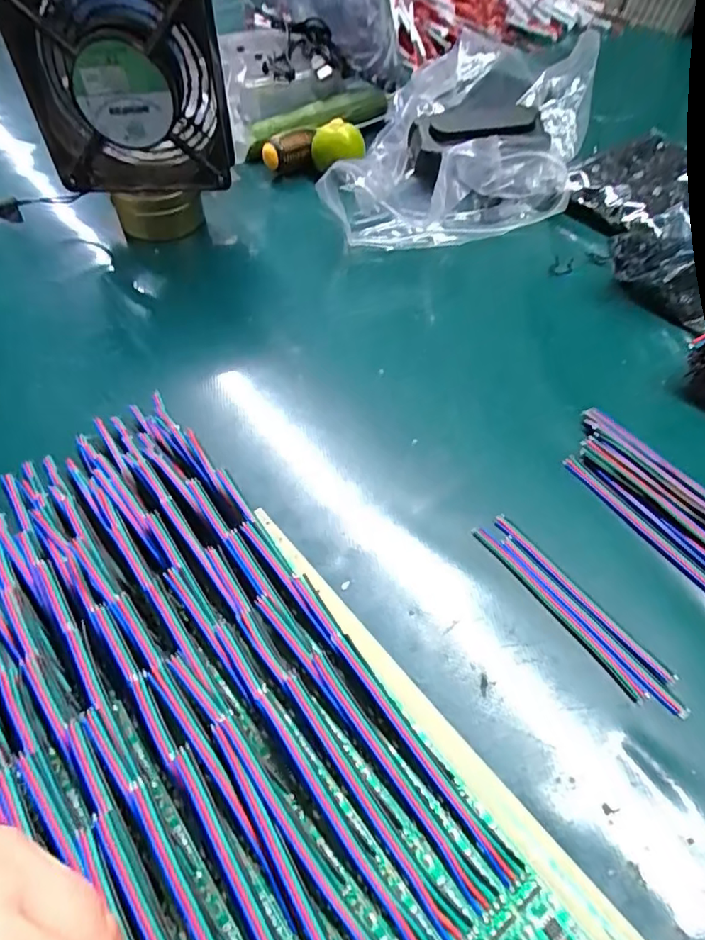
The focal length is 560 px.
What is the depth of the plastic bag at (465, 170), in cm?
45.4
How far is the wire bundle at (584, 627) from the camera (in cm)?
24.8
